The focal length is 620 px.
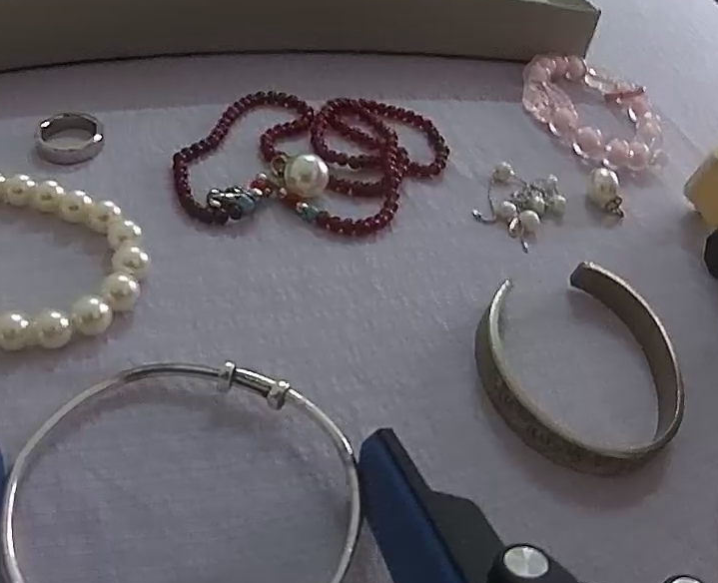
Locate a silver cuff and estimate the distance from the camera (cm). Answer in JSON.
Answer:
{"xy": [581, 383], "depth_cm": 16.1}

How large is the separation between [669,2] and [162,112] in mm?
552

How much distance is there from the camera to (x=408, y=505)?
0.095 metres

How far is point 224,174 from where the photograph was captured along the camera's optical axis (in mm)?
180

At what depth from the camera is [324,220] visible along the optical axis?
17.3 cm

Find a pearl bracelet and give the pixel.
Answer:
[7, 274]

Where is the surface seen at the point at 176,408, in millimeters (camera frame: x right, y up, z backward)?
(-39, -26, -127)

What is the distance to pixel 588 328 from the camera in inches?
6.92

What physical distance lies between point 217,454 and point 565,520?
0.083 m

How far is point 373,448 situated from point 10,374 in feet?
0.266

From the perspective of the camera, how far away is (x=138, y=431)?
0.395 ft

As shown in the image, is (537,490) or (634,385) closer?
(537,490)

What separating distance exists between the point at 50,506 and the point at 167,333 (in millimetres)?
50

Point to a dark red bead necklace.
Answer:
(317, 174)

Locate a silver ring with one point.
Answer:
(69, 136)

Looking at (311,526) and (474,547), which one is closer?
(474,547)

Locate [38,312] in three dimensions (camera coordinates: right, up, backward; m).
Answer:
(-0.076, -0.005, -0.132)

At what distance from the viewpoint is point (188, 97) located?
7.96 inches

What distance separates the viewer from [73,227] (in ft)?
0.498

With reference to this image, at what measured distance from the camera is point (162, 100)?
0.650 ft

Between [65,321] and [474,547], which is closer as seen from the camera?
[474,547]

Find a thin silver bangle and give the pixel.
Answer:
[182, 528]

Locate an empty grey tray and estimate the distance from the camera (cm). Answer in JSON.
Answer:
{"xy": [237, 39], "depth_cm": 22.2}
